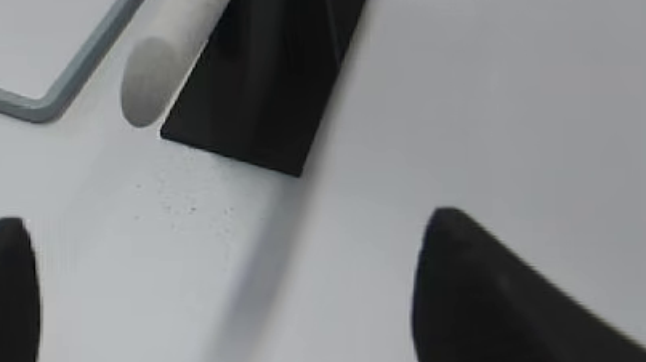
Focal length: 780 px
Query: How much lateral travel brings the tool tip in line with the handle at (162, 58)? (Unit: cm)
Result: Left by 2.0 centimetres.
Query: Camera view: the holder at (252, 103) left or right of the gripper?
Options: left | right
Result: right
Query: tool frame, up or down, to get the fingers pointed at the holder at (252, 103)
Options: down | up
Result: down
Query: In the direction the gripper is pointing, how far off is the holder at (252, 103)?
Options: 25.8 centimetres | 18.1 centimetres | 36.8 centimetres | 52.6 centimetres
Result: 25.8 centimetres
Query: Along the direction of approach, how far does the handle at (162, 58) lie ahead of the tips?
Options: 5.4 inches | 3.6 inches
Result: 5.4 inches
